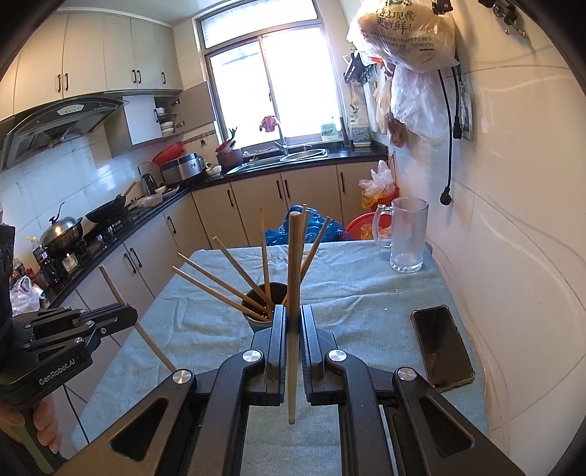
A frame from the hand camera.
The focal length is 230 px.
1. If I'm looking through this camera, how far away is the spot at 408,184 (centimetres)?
Its depth is about 92.2 centimetres.
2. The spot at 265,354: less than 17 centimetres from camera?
Yep
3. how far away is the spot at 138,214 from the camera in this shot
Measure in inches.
It's 48.1 inches away.
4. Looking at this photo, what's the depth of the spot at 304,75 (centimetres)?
Approximately 149.5 centimetres.
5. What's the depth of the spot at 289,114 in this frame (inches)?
It's 67.4 inches away.
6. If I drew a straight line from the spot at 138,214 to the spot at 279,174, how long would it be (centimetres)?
About 98.4 centimetres apart.
